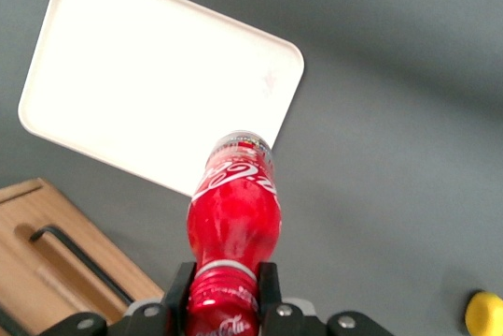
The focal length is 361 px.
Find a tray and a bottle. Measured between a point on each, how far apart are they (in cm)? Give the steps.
Tray: pixel (143, 70), depth ≈ 53.8 cm
Bottle: pixel (232, 206), depth ≈ 16.7 cm
Offset in the image plane ≈ 21.4 cm
Depth offset = 53.8 - 16.7 = 37.1 cm
Total distance = √(offset in the image plane² + depth offset²) = √(21.4² + 37.1²) = 42.8 cm
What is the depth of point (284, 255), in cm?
58.4
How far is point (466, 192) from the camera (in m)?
0.56
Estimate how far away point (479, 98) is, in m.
0.54
